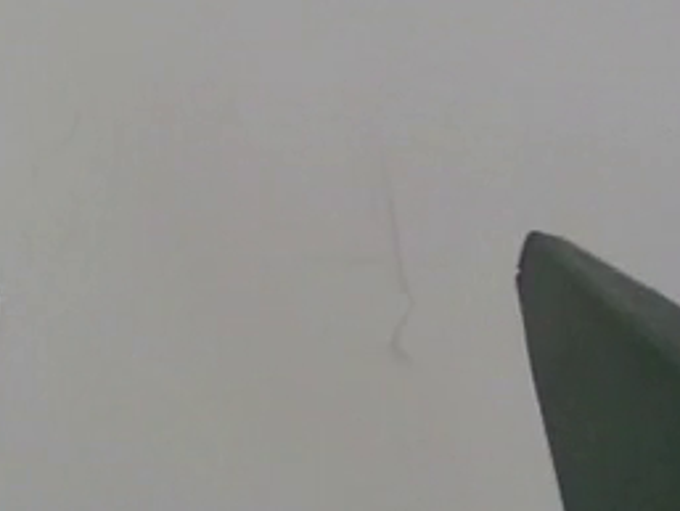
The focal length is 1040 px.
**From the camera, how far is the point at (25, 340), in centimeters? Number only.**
43.5

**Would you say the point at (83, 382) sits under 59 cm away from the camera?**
yes

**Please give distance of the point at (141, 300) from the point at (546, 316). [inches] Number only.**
11.9

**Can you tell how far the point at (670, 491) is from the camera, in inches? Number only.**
3.9

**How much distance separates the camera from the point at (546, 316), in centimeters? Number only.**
13.9

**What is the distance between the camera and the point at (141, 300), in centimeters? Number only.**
42.0

